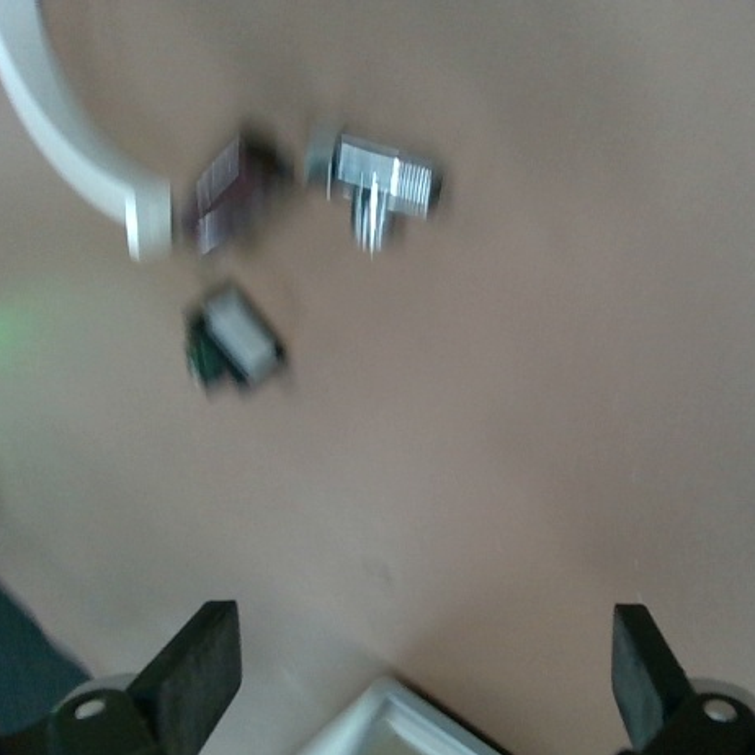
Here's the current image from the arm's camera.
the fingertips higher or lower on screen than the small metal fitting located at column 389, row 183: Lower.
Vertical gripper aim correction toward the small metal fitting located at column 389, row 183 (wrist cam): Up.
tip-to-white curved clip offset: 17.5 centimetres to the left, 16.2 centimetres up and 17.1 centimetres forward.
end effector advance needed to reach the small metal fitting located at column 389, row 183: 11.7 centimetres.
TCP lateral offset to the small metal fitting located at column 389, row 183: 2.2 centimetres to the left.
